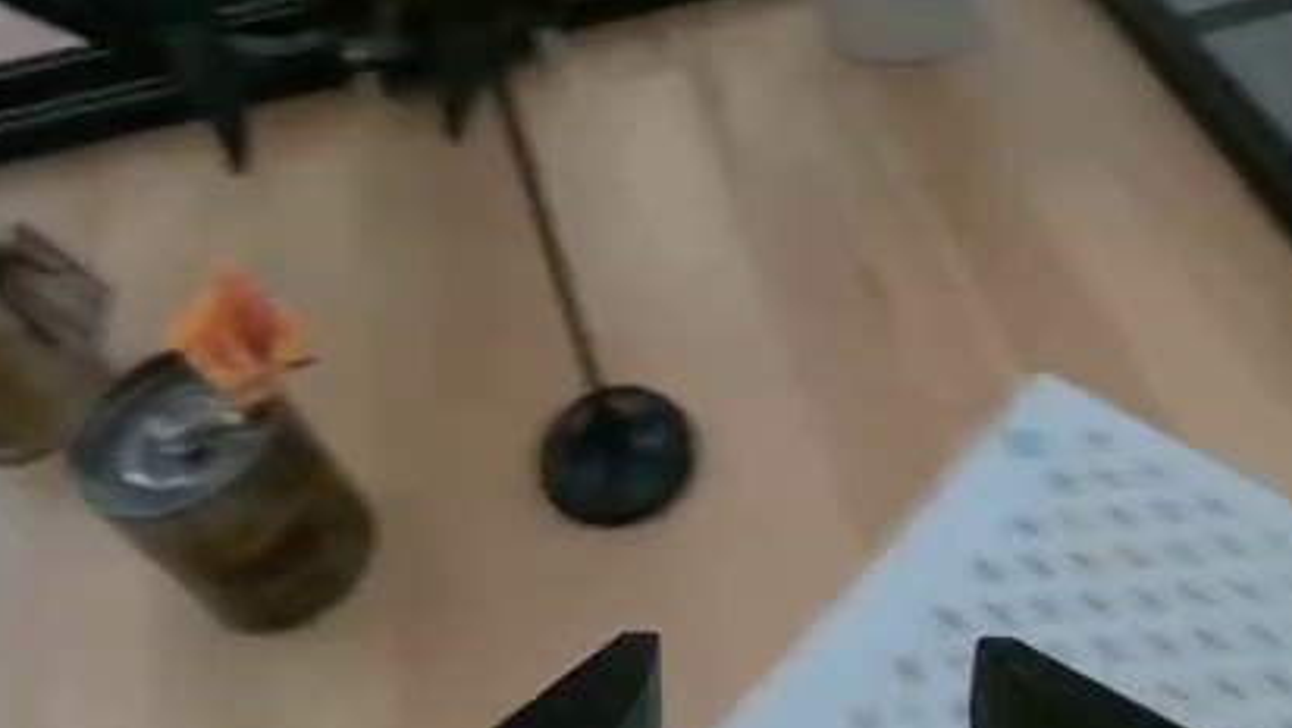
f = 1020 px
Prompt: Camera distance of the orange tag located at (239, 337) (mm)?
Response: 358 millimeters

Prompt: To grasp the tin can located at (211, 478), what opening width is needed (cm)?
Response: 7.1 centimeters

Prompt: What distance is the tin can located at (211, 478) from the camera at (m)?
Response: 0.339 meters

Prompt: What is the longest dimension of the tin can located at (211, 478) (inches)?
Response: 4.4 inches

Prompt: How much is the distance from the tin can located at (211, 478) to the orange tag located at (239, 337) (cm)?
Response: 5.4 centimeters

